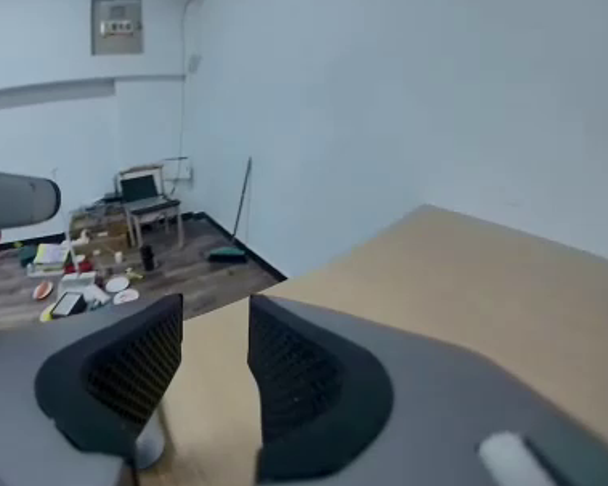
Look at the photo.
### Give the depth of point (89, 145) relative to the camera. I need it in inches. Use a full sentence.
Along the camera's viewing axis, point (89, 145) is 50.4 in out.

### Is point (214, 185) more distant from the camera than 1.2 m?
yes

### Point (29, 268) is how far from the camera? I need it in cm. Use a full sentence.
Point (29, 268) lies at roughly 98.3 cm from the camera.

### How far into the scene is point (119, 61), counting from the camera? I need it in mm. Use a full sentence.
The estimated depth of point (119, 61) from the camera is 1116 mm.

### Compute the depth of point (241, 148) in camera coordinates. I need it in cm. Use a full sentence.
Point (241, 148) lies at roughly 139.2 cm from the camera.

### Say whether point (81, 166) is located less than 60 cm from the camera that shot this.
no

